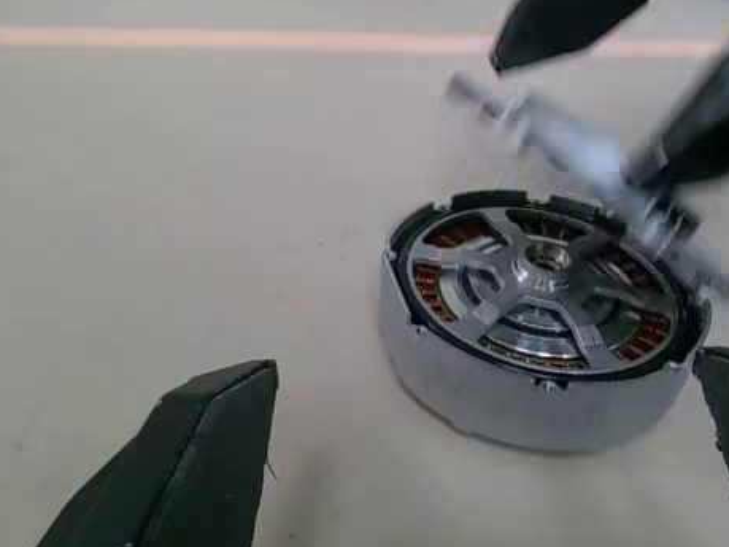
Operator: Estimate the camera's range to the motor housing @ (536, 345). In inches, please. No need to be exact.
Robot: 6
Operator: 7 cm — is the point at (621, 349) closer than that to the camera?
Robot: No
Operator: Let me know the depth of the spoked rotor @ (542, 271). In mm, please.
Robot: 167
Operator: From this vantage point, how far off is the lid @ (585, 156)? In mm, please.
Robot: 139
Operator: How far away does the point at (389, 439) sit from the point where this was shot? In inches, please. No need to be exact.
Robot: 6
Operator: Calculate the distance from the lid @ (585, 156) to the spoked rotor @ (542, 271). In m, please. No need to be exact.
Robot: 0.04
